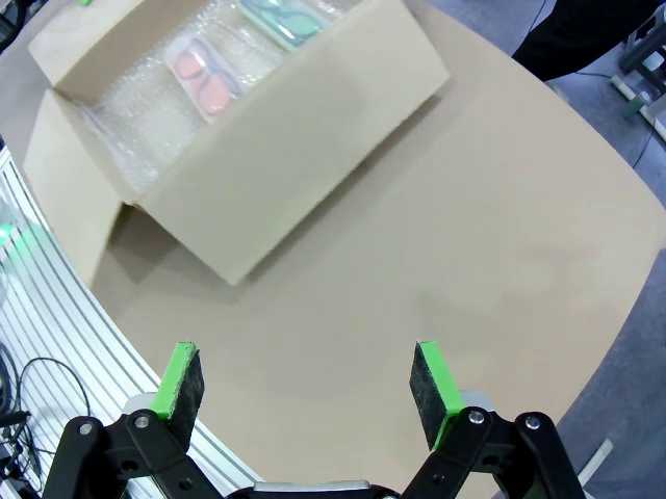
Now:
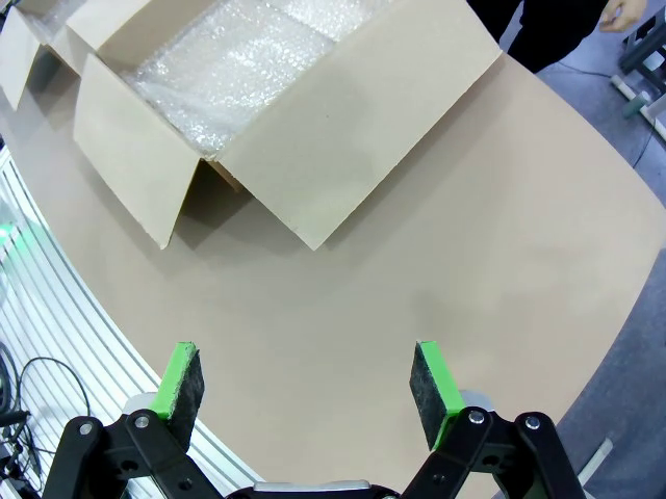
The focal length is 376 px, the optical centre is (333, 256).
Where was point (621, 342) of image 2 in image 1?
[621, 342]
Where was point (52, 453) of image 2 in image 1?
[52, 454]
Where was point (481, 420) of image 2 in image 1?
on the gripper
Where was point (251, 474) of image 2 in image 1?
[250, 474]
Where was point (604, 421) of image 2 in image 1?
[604, 421]
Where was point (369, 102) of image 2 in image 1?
[368, 102]
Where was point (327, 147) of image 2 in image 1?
[326, 147]
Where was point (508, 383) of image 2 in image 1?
[507, 382]
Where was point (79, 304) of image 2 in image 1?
[79, 304]
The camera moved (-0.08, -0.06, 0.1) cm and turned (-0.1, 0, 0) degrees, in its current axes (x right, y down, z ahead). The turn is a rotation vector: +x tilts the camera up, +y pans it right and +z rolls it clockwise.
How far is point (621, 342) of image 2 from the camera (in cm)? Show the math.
Match in image 1: (621, 342)
Lens distortion: too large to triangulate
Depth by eye: about 115.6 cm
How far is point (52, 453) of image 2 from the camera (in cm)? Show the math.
Match in image 1: (52, 454)
Lens distortion: too large to triangulate
Depth by eye: about 52.2 cm
